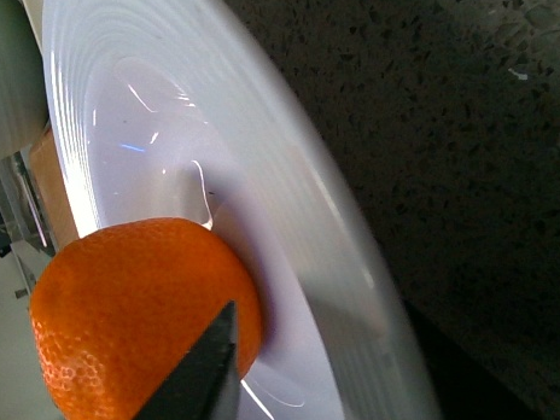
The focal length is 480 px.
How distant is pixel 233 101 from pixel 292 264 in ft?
0.080

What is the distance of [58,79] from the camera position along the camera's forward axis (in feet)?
0.552

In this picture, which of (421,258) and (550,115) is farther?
(421,258)

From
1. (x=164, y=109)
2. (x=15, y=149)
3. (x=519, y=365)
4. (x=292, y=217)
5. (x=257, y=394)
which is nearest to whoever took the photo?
(x=292, y=217)

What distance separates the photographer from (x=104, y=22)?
0.389 feet

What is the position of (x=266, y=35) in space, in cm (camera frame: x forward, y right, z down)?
(12.2, -0.4, -4.4)

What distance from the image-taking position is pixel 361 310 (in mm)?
58

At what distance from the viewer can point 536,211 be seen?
79mm

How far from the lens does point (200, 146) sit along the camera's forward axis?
0.149m

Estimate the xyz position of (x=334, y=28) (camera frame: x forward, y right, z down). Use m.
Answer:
(0.102, 0.012, -0.039)

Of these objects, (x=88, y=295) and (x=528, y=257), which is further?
(x=88, y=295)

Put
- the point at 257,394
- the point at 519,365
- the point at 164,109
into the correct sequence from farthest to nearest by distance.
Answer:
1. the point at 257,394
2. the point at 164,109
3. the point at 519,365

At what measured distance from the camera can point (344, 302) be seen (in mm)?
61

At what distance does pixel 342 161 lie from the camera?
0.114m

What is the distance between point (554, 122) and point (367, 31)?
0.040 m

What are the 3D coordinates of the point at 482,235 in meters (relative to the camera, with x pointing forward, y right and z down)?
(0.089, 0.037, 0.005)

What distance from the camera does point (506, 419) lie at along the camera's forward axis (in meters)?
0.071

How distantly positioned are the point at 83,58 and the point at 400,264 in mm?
112

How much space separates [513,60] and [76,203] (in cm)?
19.5

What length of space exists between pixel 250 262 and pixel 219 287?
1.5 centimetres

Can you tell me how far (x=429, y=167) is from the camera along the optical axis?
0.308ft
